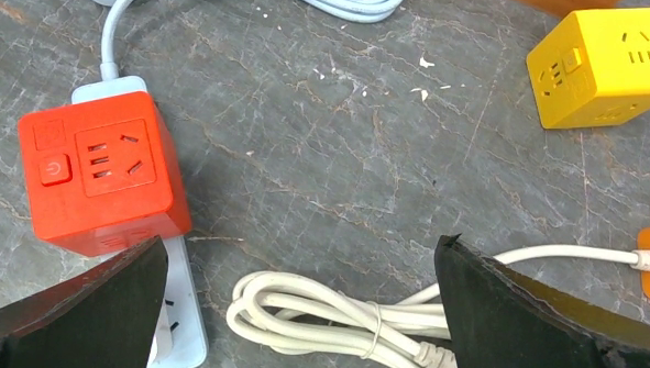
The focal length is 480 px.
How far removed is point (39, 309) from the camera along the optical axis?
86 millimetres

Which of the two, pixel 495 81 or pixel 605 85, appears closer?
pixel 605 85

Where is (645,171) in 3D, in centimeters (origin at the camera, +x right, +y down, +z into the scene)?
(22.6, -0.8, 34.4)

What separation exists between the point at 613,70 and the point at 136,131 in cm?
27.2

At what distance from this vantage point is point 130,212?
0.656 feet

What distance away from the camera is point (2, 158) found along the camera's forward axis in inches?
11.17

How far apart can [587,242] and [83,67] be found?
355mm

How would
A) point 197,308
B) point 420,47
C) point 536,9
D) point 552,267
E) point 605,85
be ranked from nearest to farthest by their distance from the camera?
1. point 197,308
2. point 605,85
3. point 552,267
4. point 420,47
5. point 536,9

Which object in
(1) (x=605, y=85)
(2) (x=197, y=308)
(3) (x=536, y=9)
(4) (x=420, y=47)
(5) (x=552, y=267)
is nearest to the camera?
(2) (x=197, y=308)

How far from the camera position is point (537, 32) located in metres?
0.36

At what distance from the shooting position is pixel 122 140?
0.21 meters

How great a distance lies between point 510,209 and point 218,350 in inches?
8.19

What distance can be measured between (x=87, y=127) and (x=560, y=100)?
28.6cm

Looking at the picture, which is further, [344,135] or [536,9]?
[536,9]

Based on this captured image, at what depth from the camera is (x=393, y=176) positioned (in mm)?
316

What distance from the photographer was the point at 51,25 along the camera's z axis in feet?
1.02

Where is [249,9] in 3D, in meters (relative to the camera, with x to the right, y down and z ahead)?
(-0.054, -0.123, 0.336)

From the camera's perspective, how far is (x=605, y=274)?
12.50 inches

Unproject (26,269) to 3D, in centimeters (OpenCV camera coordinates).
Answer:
(-17.4, 5.0, 26.8)

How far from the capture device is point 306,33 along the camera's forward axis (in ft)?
1.10

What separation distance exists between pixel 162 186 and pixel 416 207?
16.9 centimetres

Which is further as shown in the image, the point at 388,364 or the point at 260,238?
the point at 260,238

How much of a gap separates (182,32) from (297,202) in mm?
143
